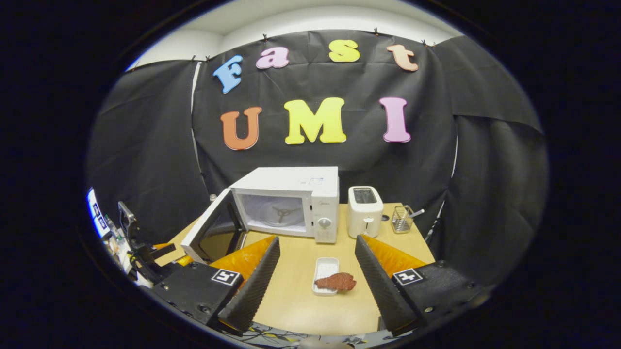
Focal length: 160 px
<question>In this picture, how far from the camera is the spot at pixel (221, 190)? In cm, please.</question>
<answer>106.8 cm</answer>
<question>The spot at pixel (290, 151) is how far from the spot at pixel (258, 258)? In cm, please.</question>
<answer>88.4 cm</answer>
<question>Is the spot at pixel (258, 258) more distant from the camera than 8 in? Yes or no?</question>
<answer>No</answer>
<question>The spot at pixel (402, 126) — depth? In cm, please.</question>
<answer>76.1 cm</answer>
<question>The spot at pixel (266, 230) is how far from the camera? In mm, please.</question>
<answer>598 mm</answer>
